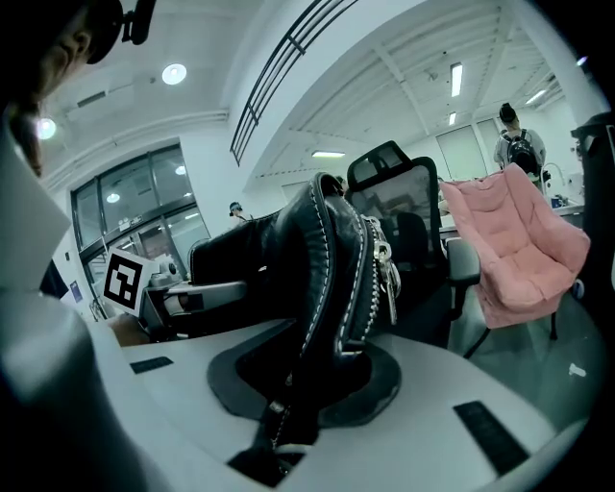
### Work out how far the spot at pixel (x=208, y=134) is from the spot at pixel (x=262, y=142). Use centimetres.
approx. 237.4cm

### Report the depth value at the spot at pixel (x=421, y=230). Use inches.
approx. 22.6in

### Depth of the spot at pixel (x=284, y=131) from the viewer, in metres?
approx. 1.795m

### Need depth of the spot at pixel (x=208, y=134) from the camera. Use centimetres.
approx. 277.2cm

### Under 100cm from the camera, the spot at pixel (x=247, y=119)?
no

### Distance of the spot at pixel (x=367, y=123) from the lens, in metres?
approx. 2.527m

